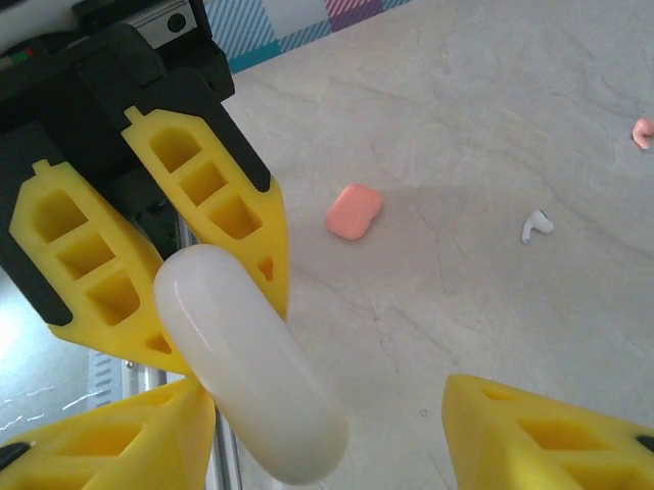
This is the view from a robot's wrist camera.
Query: Drawing a vertical line through the white earbud near (535, 224), how many of the pink earbud near (644, 131) and the white earbud near (535, 224) lie strictly to its right in the picture: one or none?
1. one
2. none
Result: 1. one
Query: If the camera rolled a full turn around its lens axis, which side of the image would the white earbud near (535, 224) be on, left or right?
1. left
2. right
Result: 2. right
Query: Turn the image a quarter turn counterclockwise. Which of the white earbud near (535, 224) or the pink earbud near (644, 131) would then be further left?
1. the white earbud
2. the pink earbud
Result: 2. the pink earbud
